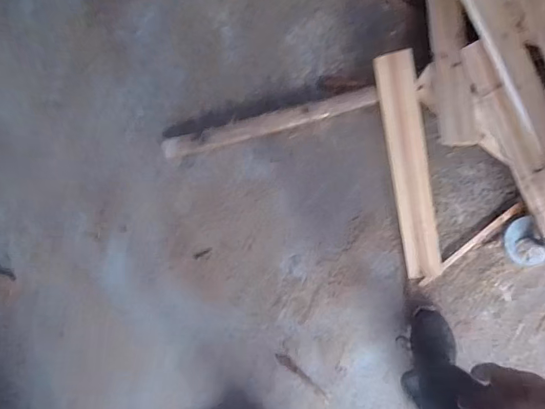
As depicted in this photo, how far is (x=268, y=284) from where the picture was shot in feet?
2.987

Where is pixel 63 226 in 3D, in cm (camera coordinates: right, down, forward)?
(-47.7, 5.1, 87.2)

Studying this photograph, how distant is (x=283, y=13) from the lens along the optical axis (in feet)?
2.857

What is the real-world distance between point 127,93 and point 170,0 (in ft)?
0.738

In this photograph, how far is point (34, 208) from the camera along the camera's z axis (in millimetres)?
862

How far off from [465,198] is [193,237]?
63.8cm

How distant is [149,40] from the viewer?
2.841 feet

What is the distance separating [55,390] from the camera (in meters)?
0.886

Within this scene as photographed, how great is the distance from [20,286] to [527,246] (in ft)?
3.835

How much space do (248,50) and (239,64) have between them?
3.5 centimetres

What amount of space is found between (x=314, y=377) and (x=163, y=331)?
1.222 ft

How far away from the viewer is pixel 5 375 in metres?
0.865

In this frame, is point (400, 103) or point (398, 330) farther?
point (398, 330)

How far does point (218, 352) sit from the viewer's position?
3.005ft

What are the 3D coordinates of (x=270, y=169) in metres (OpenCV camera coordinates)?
(-0.006, -0.080, 0.889)

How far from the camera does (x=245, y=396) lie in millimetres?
919

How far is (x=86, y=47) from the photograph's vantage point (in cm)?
84.5

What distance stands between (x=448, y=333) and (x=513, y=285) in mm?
198

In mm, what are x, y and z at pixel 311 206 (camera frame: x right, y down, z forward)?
(89, 4, 906)
